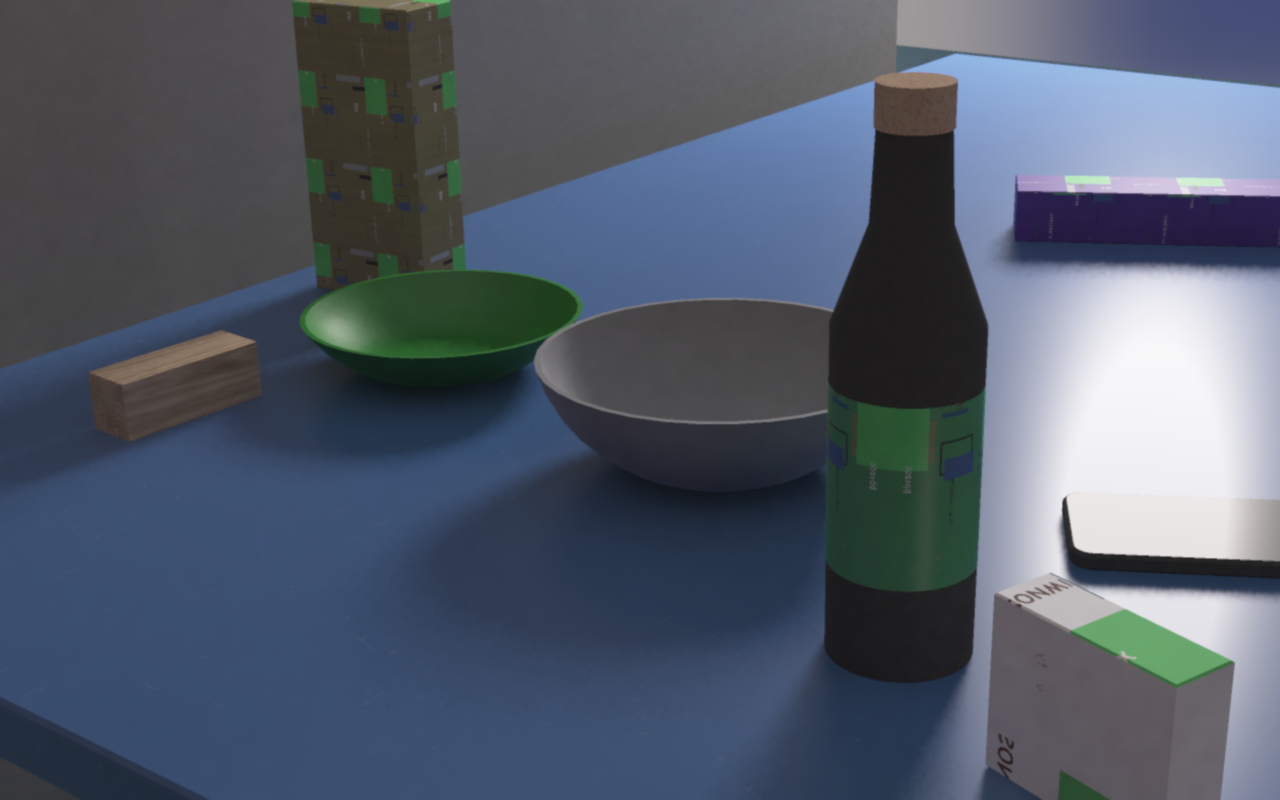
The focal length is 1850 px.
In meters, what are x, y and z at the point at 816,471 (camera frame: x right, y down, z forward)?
(0.088, 0.036, 0.921)

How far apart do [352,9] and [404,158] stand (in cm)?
9.5

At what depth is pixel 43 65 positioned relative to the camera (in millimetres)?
1162

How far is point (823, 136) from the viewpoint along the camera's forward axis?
1606 millimetres

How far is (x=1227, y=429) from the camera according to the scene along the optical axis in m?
0.961

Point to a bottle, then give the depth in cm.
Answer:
[906,408], 68.3 cm

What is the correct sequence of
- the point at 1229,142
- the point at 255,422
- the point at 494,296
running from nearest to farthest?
1. the point at 255,422
2. the point at 494,296
3. the point at 1229,142

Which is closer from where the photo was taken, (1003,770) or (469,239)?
(1003,770)

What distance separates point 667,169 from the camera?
1508 mm

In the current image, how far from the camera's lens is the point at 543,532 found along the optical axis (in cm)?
86.1

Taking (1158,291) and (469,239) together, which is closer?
(1158,291)

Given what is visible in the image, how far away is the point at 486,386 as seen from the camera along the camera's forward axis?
41.12 inches

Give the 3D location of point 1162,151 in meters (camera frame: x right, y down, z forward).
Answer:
(0.432, -0.205, 1.529)

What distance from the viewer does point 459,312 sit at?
1.130m

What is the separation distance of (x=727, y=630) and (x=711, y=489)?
127 millimetres

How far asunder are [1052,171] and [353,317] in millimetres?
635

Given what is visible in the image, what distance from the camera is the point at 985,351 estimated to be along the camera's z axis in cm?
69.4

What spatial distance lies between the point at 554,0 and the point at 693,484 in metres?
0.768
